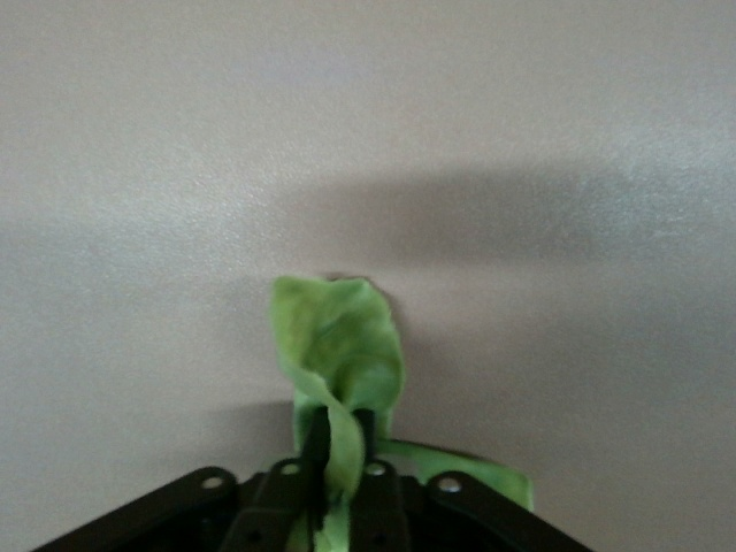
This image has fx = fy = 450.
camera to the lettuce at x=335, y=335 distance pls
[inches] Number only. 5.5
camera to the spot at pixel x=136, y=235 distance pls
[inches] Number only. 6.0
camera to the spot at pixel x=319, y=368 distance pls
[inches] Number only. 5.4
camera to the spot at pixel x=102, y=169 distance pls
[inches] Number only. 5.9
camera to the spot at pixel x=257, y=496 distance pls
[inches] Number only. 4.2
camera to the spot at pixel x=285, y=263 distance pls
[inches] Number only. 6.0
